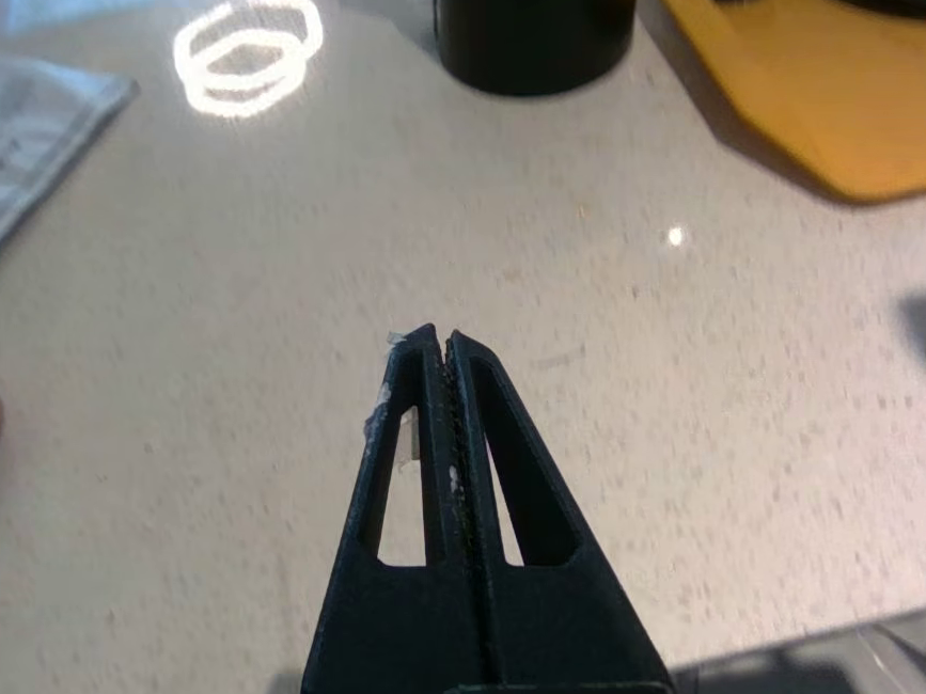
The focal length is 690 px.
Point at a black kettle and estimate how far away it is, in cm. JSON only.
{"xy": [531, 42], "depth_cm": 42.0}
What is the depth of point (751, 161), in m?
0.397
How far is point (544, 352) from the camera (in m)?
0.354
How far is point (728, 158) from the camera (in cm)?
40.0
